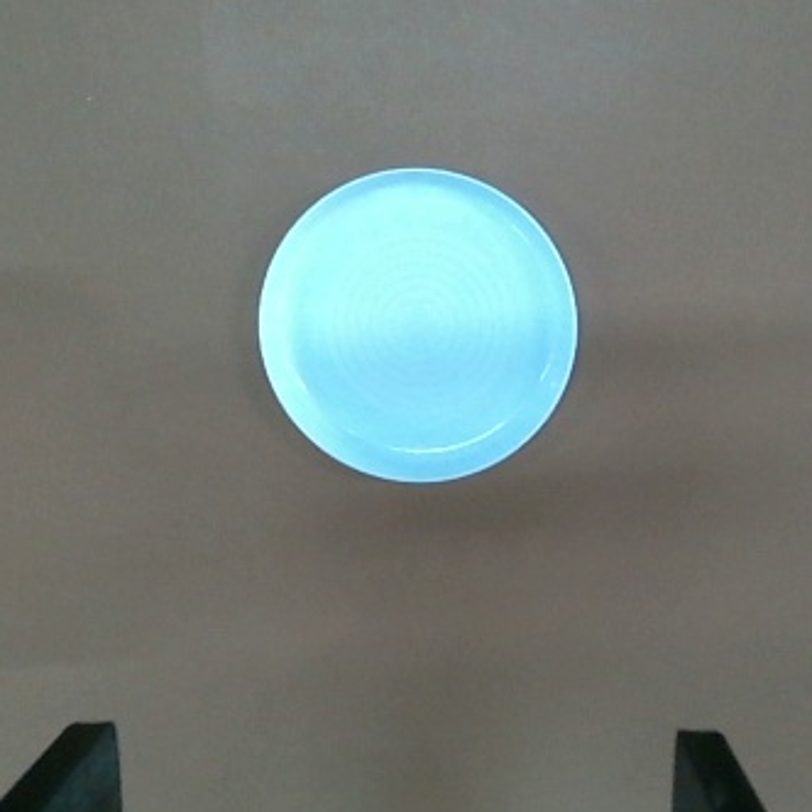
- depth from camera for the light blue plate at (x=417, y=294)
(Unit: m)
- approx. 0.56 m
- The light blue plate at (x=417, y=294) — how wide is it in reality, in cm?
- approx. 18 cm
